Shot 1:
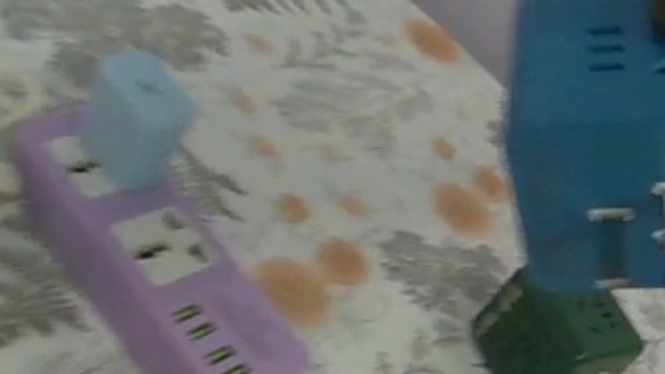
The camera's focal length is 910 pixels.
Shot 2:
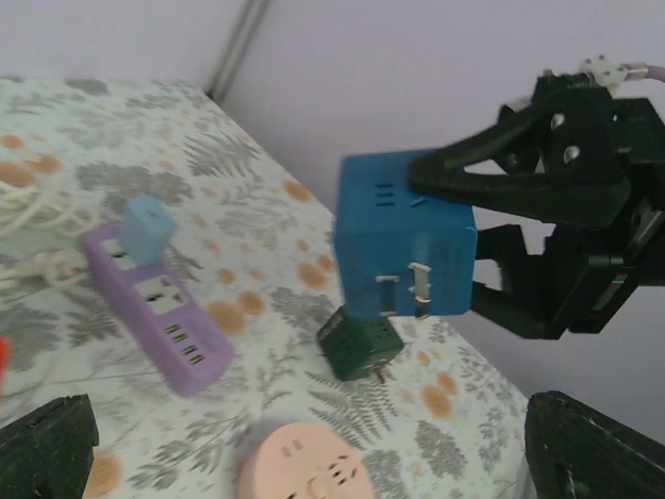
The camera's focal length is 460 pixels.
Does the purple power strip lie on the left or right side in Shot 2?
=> left
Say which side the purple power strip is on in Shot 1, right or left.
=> left
